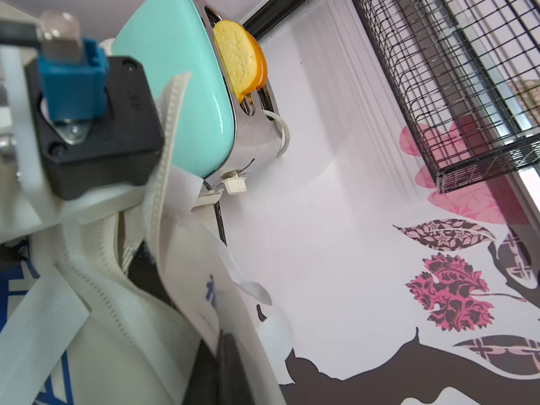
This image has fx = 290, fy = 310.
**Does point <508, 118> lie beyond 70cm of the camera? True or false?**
False.

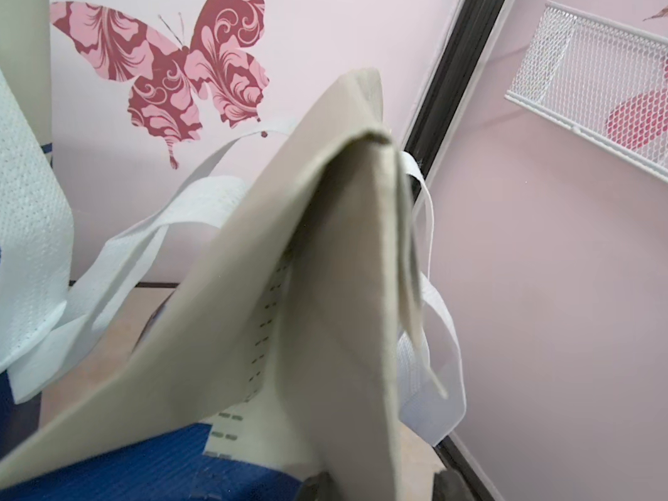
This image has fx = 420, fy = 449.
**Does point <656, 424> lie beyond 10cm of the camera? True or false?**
True.

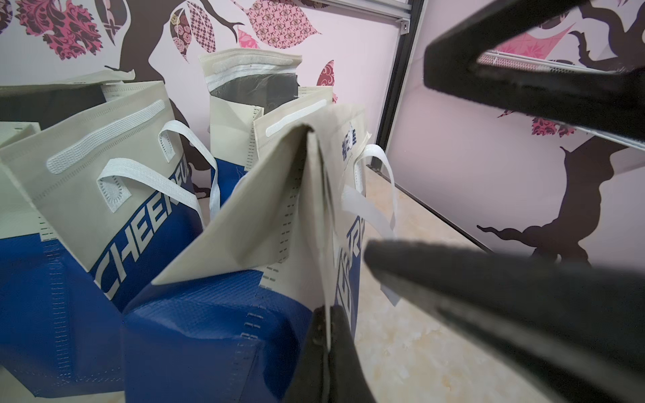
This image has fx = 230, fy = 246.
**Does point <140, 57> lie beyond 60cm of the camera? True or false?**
False.

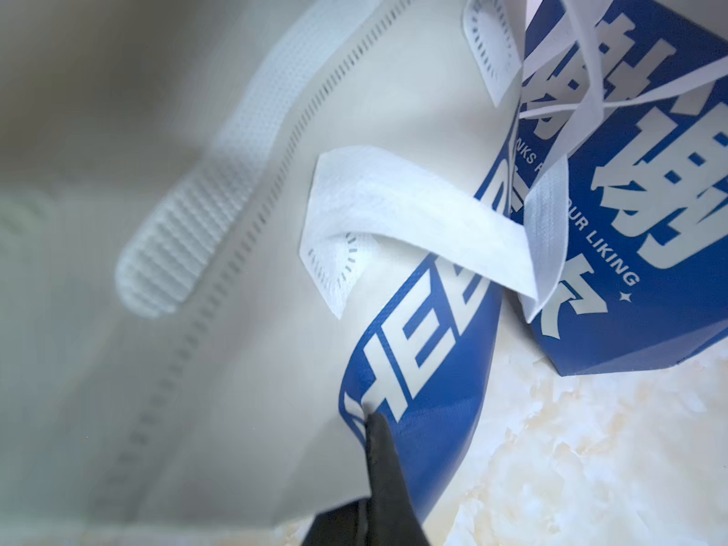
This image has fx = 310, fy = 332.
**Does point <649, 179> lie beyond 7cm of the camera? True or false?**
True.

